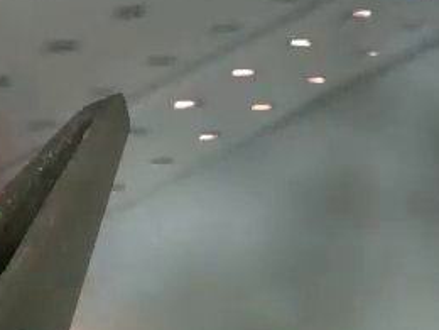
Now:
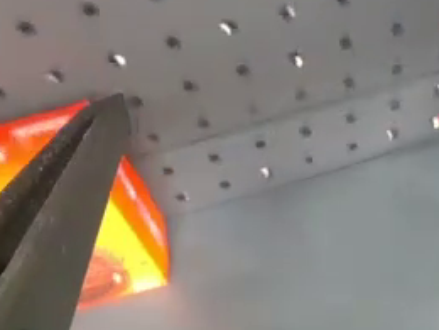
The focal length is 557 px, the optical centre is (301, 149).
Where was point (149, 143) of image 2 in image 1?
out of view
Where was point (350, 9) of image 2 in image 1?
out of view
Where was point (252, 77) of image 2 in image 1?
[80, 50]
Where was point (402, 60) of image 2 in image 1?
out of view
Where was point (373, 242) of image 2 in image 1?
[309, 225]
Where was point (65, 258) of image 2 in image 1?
on the gripper
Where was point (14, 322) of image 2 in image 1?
on the gripper
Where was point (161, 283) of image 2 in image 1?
hidden
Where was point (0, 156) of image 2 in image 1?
out of view
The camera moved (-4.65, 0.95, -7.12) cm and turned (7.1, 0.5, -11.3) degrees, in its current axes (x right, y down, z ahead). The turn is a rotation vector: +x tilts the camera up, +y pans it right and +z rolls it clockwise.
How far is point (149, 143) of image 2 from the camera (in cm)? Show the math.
Match in image 1: out of view, so can't triangulate
Estimated depth ≈ 26.7 cm
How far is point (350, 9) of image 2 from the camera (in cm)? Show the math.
Match in image 1: out of view, so can't triangulate
Estimated depth ≈ 24.4 cm
